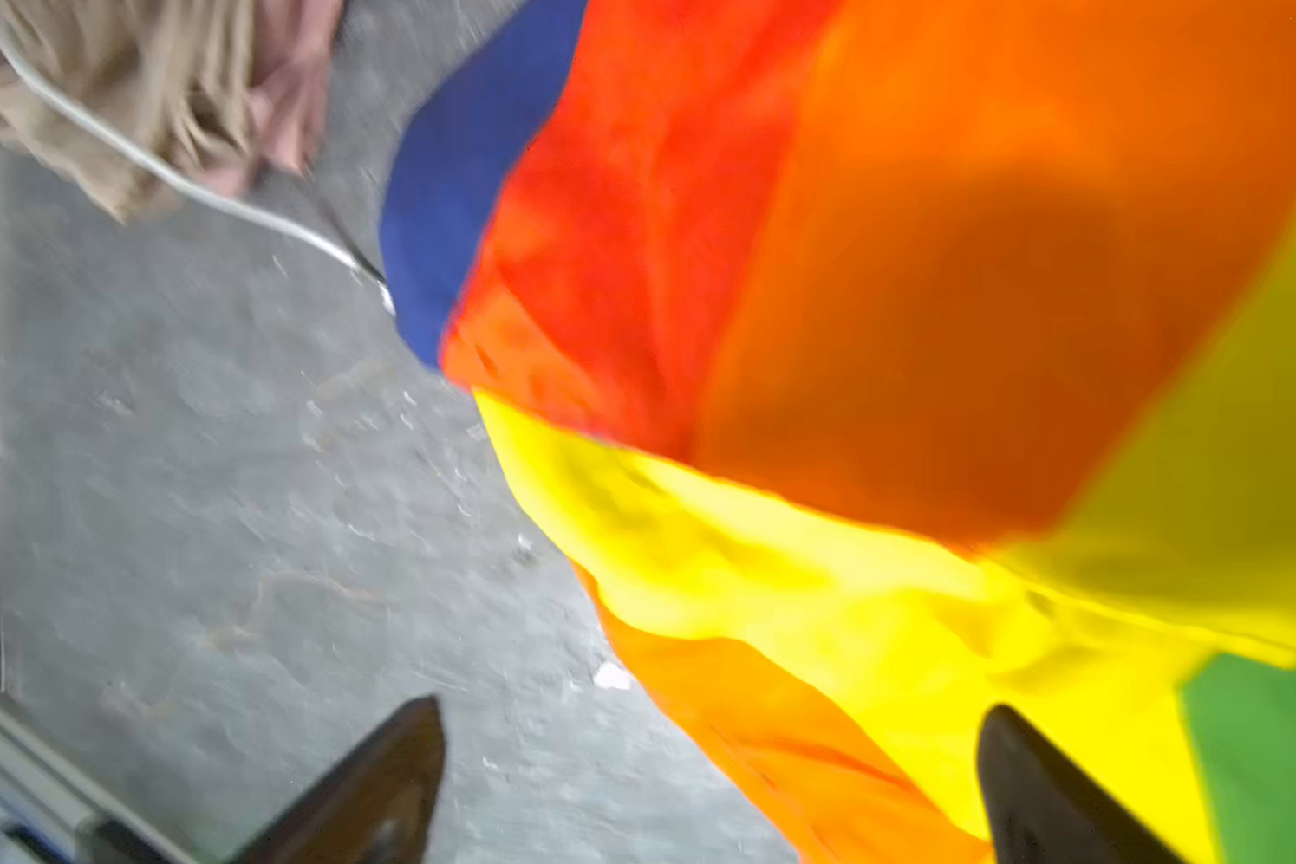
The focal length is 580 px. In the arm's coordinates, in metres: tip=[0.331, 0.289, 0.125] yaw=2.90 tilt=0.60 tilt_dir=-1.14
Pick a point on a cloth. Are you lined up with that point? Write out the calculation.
Cloth: pixel (177, 33)
Where the gripper would land if it went straight down: (809, 591)
Gap right in the picture ≈ -0.259 m
Gap up in the picture ≈ 0.187 m
Picture right, in the arm's axes = (cos(yaw), sin(yaw)) = (cos(2.90), sin(2.90)) = (-0.971, 0.239)
Picture up, in the arm's axes = (-sin(yaw), cos(yaw)) = (-0.239, -0.971)
Move = gap right × picture right + gap up × picture up = -0.259 × (-0.971, 0.239) + 0.187 × (-0.239, -0.971) = (0.207, -0.243) m
Target = tip + move = (0.331, 0.289) + (0.207, -0.243) = (0.538, 0.046) m
Length of the move = √(0.207² + (-0.243)²) = 0.319 m
Lined up (within 0.02 m)? 0.319 ≥ 0.02, so no
